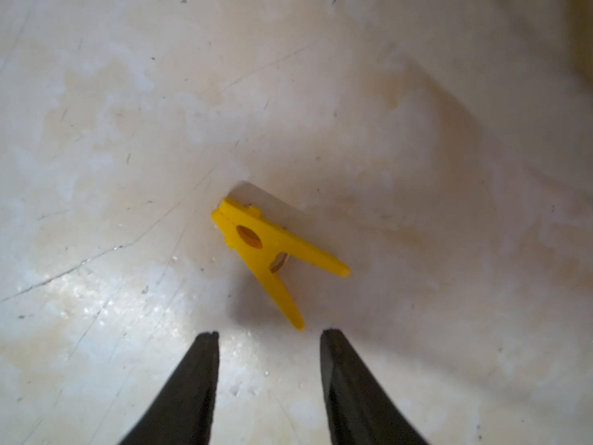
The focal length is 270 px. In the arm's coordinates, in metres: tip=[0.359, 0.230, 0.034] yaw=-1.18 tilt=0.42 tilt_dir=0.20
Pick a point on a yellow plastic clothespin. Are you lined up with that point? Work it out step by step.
Yellow plastic clothespin: pixel (259, 240)
Spot straight below the gripper: (272, 324)
Error right in the image ~ -0.007 m
Error up in the image ~ 0.036 m
Image right, in the arm's axes = (cos(yaw), sin(yaw)) = (cos(-1.18), sin(-1.18)) = (0.381, -0.925)
Image up, in the arm's axes = (-sin(yaw), cos(yaw)) = (0.925, 0.381)
Move = error right * image right + error up * image up = -0.007 * (0.381, -0.925) + 0.036 * (0.925, 0.381) = (0.031, 0.020) m
Target = tip + move = (0.359, 0.230) + (0.031, 0.020) = (0.390, 0.250) m
Distance to move = sqrt(0.031**2 + 0.020**2) = 0.037 m
Lined up (within 0.02 m)? 0.037 >= 0.02, so no
